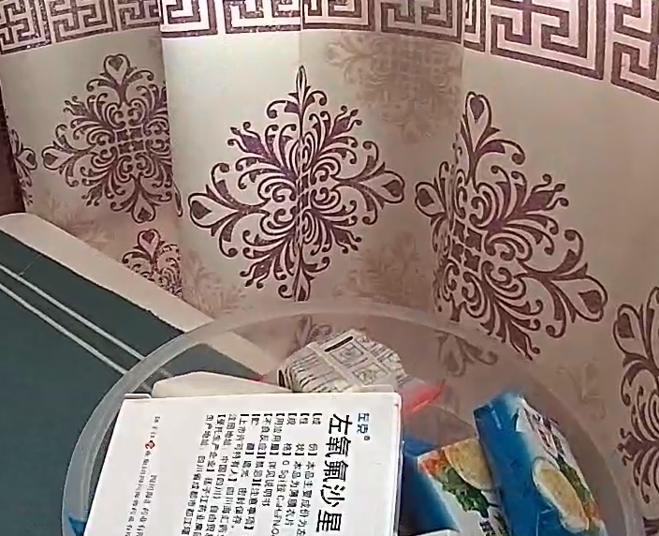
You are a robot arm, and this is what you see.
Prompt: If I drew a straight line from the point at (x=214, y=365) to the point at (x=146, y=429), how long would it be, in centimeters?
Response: Around 15.2cm, point to point.

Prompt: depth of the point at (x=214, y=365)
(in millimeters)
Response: Estimated at 265mm.

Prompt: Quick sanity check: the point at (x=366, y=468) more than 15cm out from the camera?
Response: No.

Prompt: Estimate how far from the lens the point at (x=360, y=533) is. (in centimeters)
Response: It's 9.0cm away.

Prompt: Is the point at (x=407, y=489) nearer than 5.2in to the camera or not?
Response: No.

